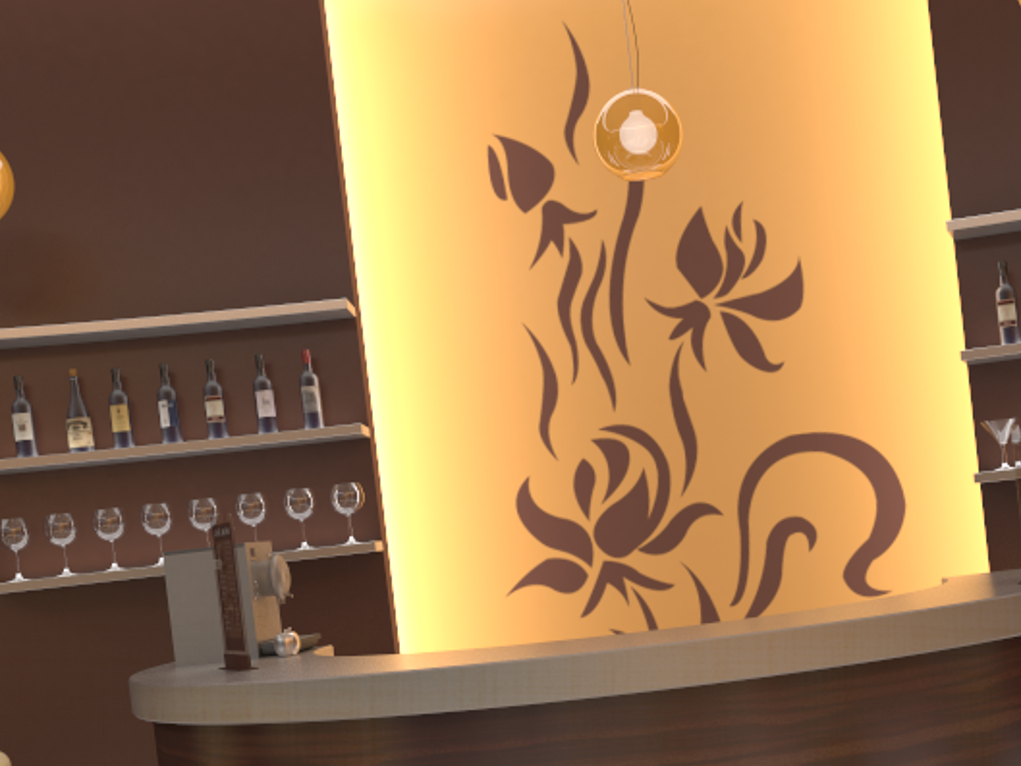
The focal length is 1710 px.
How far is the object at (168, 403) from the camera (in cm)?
612.1
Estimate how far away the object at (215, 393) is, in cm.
614.4
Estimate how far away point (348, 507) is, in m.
6.136
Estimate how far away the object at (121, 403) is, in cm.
609.1
